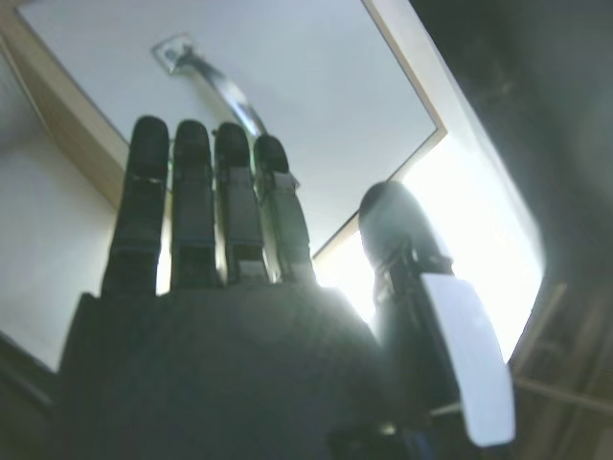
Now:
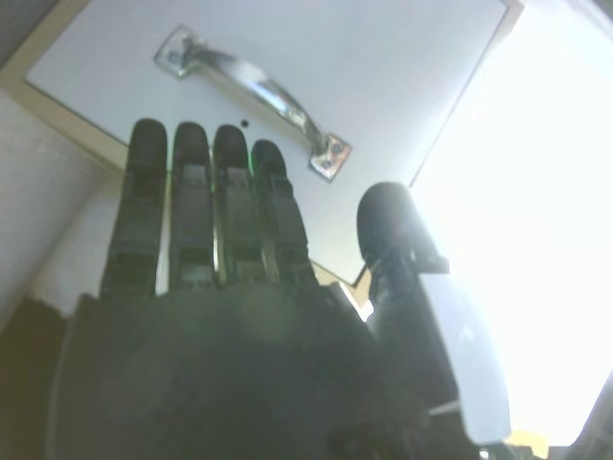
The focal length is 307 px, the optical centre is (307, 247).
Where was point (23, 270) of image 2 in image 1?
out of view
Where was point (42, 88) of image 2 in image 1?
[33, 28]
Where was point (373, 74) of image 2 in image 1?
[331, 133]
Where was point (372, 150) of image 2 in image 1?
[314, 192]
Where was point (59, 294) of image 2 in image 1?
out of view
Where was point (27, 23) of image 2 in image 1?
out of view
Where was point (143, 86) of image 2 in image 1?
[134, 67]
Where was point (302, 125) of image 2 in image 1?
hidden
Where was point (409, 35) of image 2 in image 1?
[365, 116]
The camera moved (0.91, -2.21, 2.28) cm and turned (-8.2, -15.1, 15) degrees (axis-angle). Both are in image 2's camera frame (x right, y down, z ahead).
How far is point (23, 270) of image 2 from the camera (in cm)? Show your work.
Match in image 1: out of view, so can't triangulate
Estimated depth ~ 33.9 cm
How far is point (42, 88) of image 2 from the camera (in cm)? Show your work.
Match in image 1: (33, 28)
Lens distortion: too large to triangulate
Estimated depth ~ 17.8 cm
